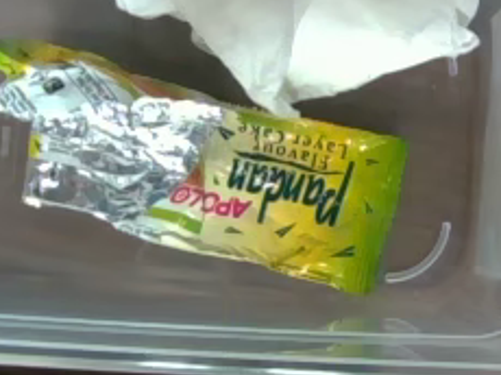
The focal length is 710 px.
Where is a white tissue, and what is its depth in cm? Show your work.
Pixel: (323, 9)
Opposite edges: (133, 15), (473, 15)
Span in the image = 473 - 133 = 340 px
Actual span ≈ 10.5 cm
Depth = focal length · actual span / span in the image = 710 · 10.5 / 340 = 21.9 cm
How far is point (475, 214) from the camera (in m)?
0.261
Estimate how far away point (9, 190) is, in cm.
25.6
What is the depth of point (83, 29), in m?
0.261
